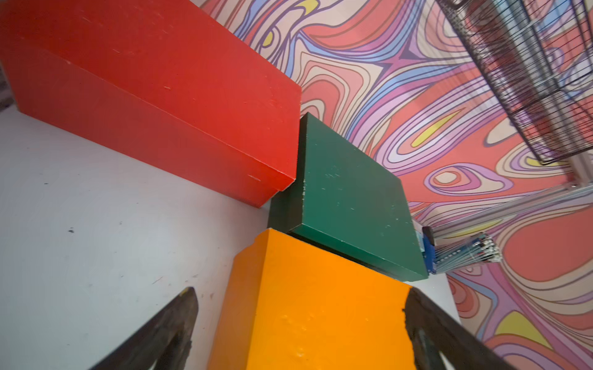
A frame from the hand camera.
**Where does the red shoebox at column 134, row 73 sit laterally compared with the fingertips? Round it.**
Close to 18 cm left.

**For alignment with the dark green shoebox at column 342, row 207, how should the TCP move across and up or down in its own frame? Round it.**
It's 8 cm right and 11 cm down in the gripper's frame.

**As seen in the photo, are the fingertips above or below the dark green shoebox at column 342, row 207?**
The fingertips appear below the dark green shoebox at column 342, row 207 in the photo.

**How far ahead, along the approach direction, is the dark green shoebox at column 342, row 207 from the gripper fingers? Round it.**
24 cm in the pointing direction.

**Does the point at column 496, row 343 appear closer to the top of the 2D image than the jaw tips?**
No.

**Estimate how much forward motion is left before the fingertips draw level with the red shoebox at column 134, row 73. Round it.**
About 20 cm along the axis.

